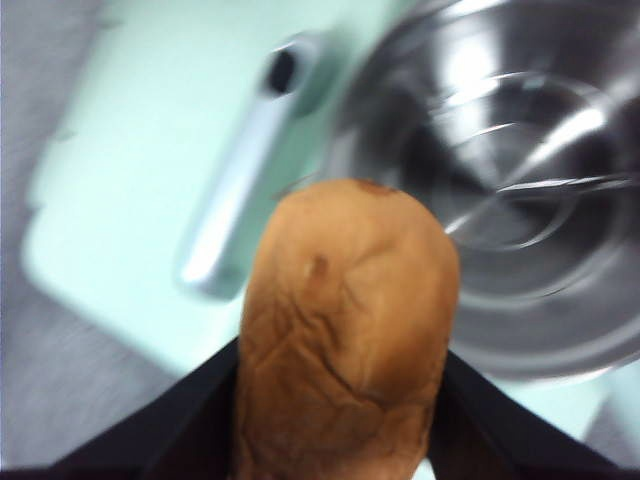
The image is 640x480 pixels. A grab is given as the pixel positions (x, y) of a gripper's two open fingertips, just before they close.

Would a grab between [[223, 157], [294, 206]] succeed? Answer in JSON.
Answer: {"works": true}

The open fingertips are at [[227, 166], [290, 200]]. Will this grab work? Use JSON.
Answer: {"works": true}

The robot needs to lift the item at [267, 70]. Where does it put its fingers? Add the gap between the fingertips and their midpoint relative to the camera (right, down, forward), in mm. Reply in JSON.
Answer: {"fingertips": [[208, 178], [294, 221]], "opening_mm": 56, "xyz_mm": [-41, -21, 236]}

